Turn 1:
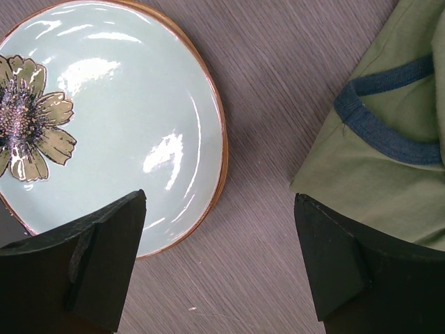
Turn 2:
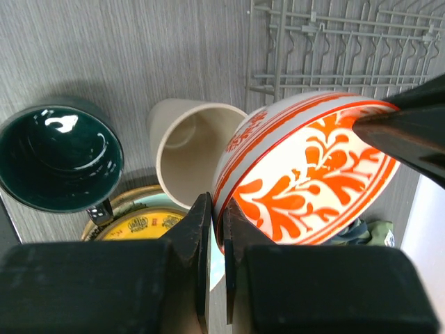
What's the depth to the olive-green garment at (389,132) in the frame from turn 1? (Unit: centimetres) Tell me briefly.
18.1 cm.
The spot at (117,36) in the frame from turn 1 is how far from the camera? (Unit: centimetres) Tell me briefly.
I'd say 19.0 cm.
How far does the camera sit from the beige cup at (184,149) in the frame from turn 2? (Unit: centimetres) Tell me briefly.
That's 32.3 cm.
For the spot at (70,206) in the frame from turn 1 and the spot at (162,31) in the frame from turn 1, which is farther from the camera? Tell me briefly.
The spot at (70,206) in the frame from turn 1, by depth.
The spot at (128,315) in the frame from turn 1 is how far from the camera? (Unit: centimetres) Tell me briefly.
Somewhere near 28.3 cm.
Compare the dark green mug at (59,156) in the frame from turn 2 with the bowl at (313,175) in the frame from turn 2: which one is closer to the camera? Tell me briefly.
The bowl, I think.
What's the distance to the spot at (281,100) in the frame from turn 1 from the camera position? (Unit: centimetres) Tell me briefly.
Somewhere near 21.5 cm.
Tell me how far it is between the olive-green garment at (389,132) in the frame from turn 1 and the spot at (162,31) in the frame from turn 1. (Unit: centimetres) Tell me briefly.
Straight line: 16.6 cm.
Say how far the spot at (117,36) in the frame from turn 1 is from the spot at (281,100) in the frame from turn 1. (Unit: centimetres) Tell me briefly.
Somewhere around 12.9 cm.
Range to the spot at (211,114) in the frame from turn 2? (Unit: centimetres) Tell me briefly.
Around 28.2 cm.
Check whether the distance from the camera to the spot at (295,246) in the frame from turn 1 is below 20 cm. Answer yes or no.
no
